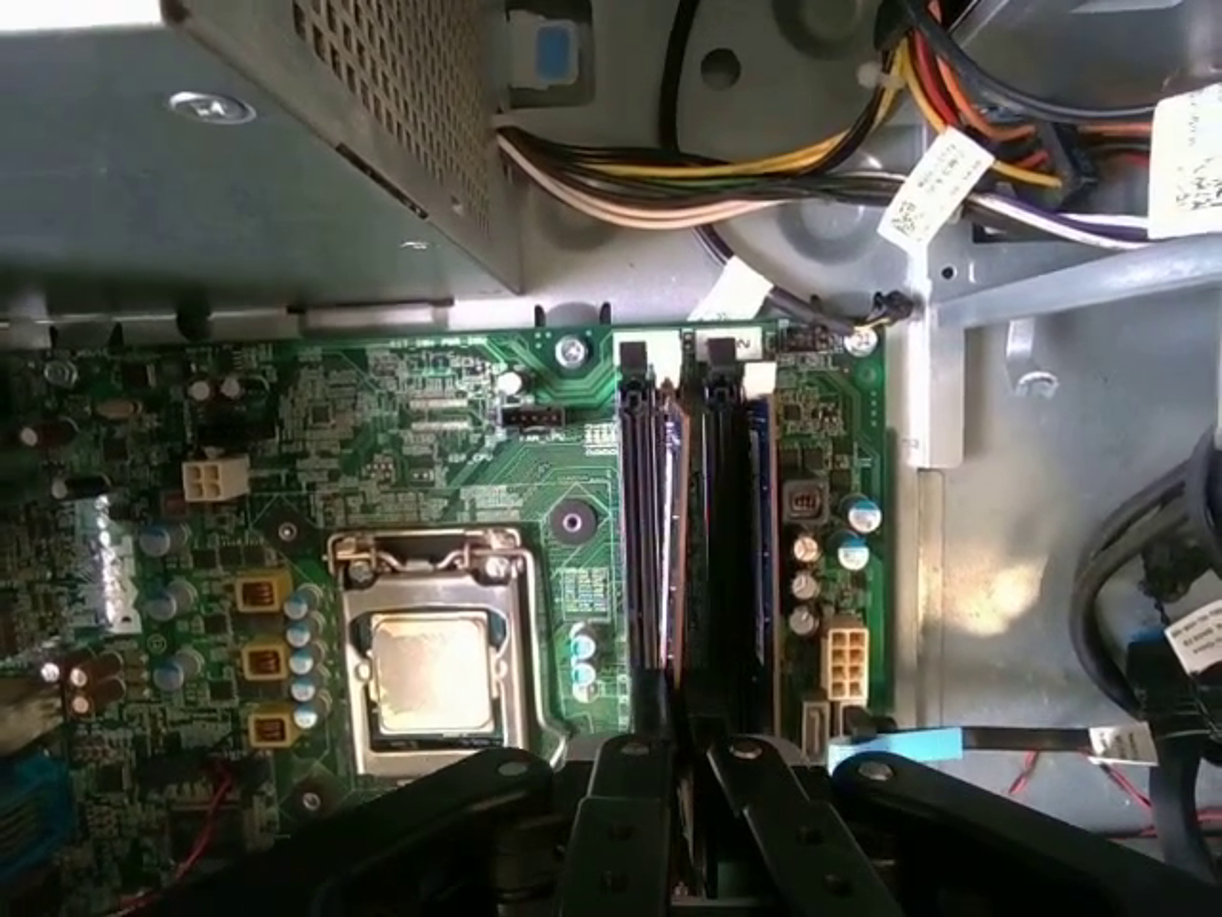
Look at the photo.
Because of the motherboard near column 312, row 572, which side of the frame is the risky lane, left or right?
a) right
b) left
b

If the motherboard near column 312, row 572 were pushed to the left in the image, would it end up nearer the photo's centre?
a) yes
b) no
b

